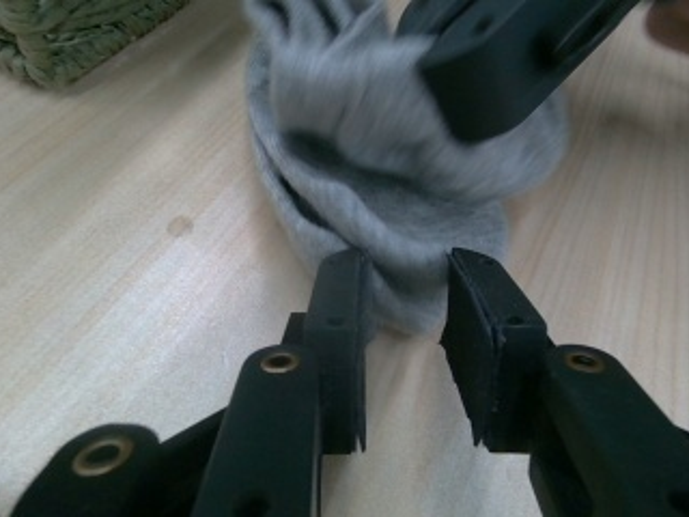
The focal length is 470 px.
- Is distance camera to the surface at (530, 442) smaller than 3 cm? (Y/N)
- N
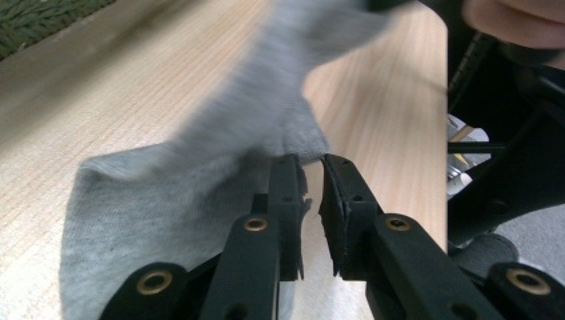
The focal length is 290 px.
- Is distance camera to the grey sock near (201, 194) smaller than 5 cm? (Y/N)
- N
